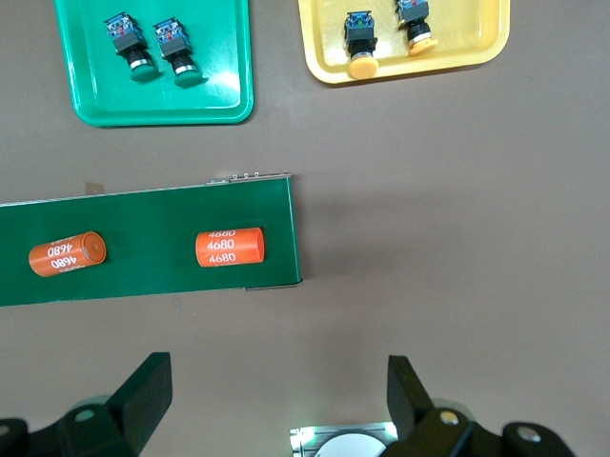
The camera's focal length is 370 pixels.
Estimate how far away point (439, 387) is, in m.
0.643
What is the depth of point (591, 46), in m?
0.498
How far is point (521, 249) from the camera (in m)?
0.575
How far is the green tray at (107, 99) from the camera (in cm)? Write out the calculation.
Physical span ≈ 25.4 cm
Edges: (66, 63), (251, 63)
Span in pixels = 251 - 66 = 185 px
Depth = focal length * physical span / span in pixels = 370 * 25.4 / 185 = 50.8 cm
